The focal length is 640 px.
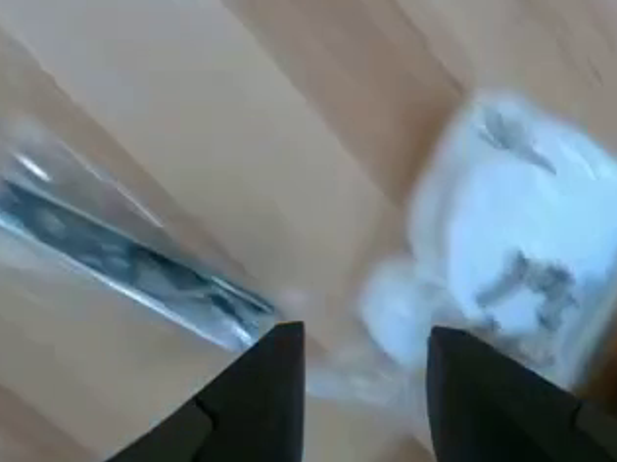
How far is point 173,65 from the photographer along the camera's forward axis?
0.526 feet

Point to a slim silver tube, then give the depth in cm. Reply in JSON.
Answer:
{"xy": [120, 267], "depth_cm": 16.8}

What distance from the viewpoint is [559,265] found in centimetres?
17.1

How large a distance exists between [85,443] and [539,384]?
5.52 inches

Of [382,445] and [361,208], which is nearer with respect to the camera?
[361,208]

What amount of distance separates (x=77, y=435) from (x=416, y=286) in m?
0.103

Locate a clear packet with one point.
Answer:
(541,255)

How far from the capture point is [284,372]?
0.084 meters

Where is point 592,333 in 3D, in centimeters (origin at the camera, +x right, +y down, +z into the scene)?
(8.9, 3.2, 19.7)

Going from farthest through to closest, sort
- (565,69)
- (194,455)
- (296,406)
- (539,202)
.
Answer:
(565,69) → (539,202) → (296,406) → (194,455)

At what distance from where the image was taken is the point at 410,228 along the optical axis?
17.3 centimetres

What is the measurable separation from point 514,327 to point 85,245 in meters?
0.118

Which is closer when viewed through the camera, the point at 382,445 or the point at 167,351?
the point at 167,351

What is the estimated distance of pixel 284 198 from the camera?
0.175m

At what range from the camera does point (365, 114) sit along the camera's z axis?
0.575 feet

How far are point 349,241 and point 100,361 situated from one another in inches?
3.01

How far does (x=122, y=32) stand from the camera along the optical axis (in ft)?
0.510

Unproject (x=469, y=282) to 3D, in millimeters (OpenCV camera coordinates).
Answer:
(42, 14, 166)

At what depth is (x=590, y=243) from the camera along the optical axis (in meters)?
0.173
